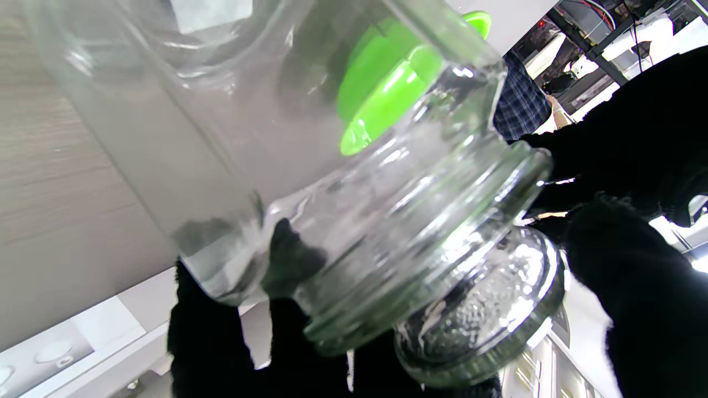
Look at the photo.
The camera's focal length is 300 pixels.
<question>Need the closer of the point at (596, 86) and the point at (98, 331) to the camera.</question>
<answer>The point at (98, 331)</answer>
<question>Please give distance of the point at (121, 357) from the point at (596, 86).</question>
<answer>242.5cm</answer>
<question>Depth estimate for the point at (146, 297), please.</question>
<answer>34.8cm</answer>
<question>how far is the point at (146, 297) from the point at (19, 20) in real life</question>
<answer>33.4cm</answer>
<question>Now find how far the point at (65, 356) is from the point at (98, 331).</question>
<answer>3.0cm</answer>
